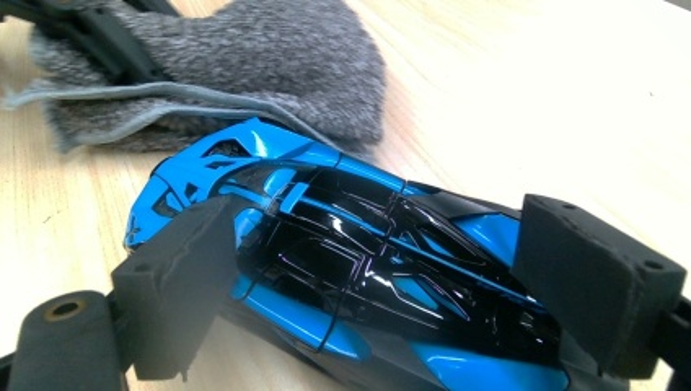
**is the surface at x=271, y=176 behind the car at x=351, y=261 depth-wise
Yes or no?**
yes

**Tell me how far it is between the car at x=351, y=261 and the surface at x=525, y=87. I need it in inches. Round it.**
7 inches

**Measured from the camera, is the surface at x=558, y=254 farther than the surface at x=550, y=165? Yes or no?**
no

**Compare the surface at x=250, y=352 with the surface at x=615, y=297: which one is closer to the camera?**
the surface at x=615, y=297

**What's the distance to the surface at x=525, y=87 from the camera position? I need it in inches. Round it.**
8 inches

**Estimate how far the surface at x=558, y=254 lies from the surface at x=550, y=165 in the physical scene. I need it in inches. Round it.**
4 inches

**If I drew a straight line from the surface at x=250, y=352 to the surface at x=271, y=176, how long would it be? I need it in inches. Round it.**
2 inches

